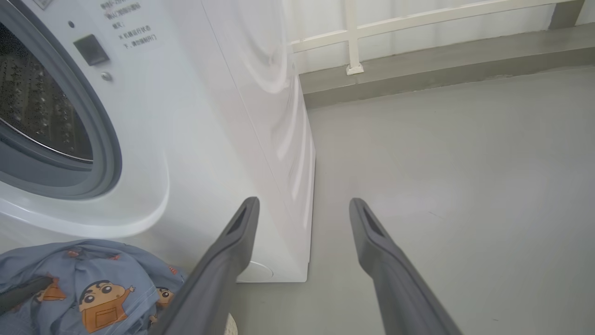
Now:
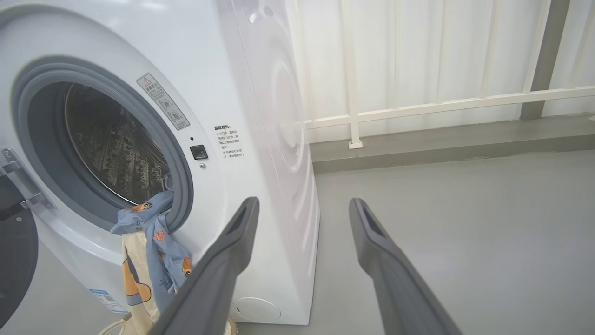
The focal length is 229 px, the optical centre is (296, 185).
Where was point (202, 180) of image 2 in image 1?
[116, 104]
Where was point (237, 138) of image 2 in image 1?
[134, 2]
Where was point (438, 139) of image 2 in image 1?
[453, 56]
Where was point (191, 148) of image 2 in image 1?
[77, 43]
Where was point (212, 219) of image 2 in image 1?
[155, 167]
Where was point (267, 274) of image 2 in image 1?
hidden
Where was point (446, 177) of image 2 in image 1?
[464, 102]
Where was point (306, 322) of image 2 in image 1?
[303, 279]
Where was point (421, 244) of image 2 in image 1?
[437, 182]
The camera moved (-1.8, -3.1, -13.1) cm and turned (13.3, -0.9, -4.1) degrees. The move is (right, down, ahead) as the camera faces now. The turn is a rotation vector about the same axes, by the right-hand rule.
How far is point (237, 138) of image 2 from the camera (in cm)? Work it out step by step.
In image 1: (134, 2)
Lens distortion: too large to triangulate
Depth by eye: about 30.1 cm
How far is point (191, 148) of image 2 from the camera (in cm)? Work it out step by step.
In image 1: (77, 43)
Lens distortion: too large to triangulate
Depth by eye: about 33.9 cm
